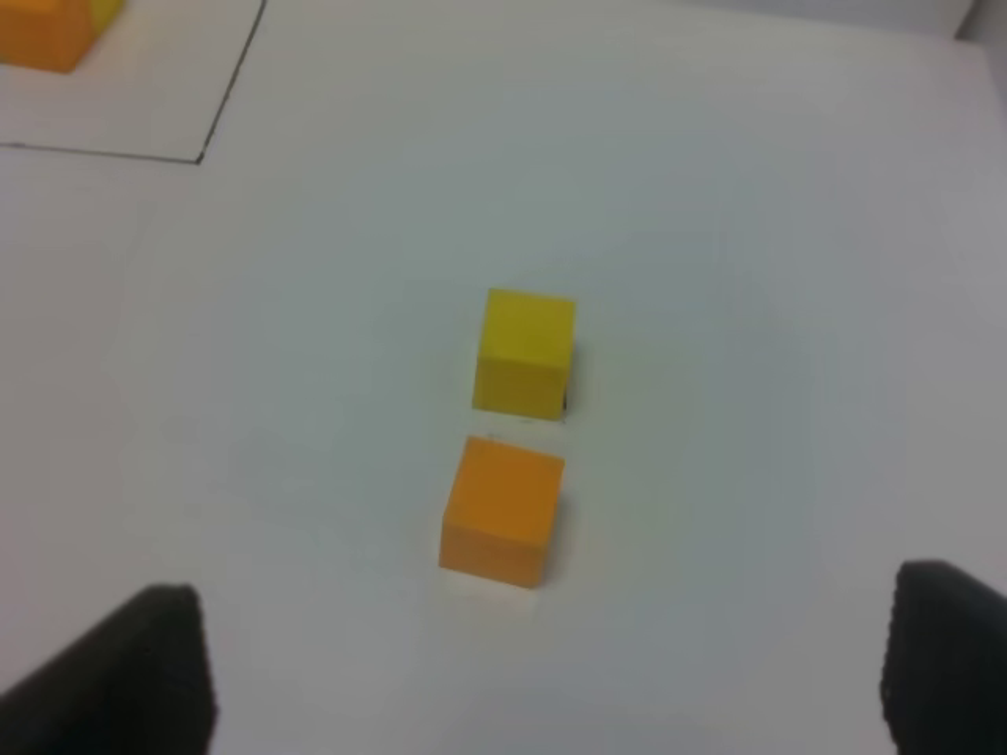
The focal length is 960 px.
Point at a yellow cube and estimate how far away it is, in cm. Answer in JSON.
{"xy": [523, 354], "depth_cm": 41.0}
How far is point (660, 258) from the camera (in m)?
0.512
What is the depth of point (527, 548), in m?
0.361
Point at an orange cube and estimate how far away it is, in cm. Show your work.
Pixel: (504, 510)
Opposite edges: (485, 578), (518, 447)
Apparent span = sqrt((518 - 485)^2 + (578 - 447)^2) = 135 px
Real span: about 5.4 cm
Distance from the camera = focal length * real span / apparent span = 960 * 5.4 / 135 = 38.4 cm
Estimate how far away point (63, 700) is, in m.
0.089
